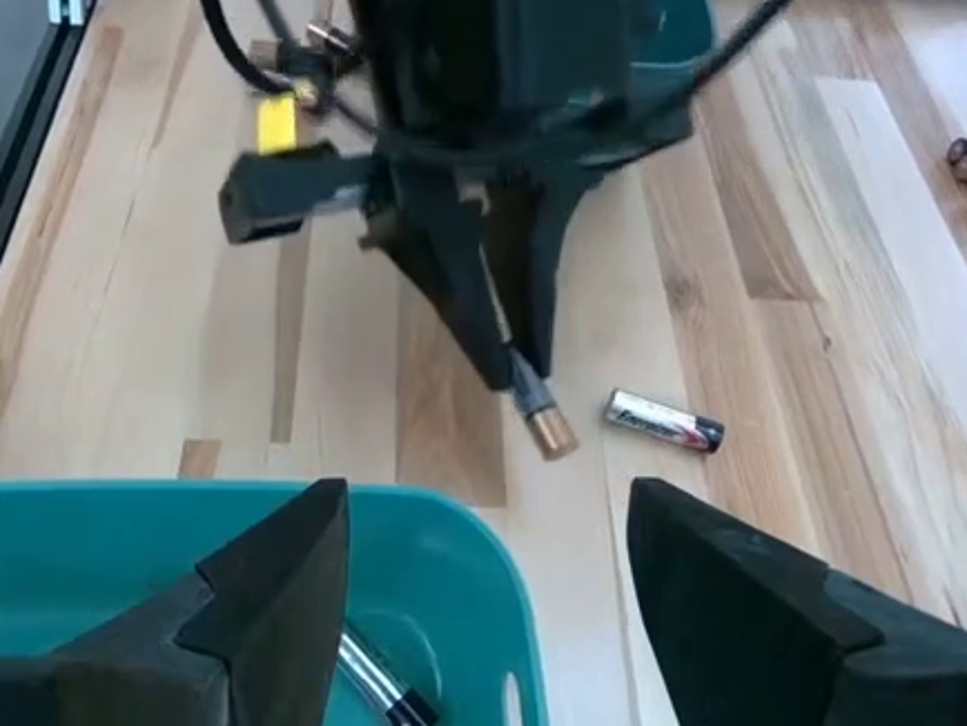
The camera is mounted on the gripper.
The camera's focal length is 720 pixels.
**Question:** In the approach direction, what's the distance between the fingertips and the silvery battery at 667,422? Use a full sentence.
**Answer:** The silvery battery at 667,422 lies ahead of the gripper tips, along the gripper axis, by 7.5 inches.

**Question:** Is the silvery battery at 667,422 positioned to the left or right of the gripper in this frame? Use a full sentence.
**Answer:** For alignment with the silvery battery at 667,422, the direction of travel is right.

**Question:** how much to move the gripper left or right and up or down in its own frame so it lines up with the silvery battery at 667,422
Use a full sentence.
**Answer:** To center the silvery battery at 667,422 on the tool axis, the gripper moves 3.8 inches to the right and 2.6 inches down.

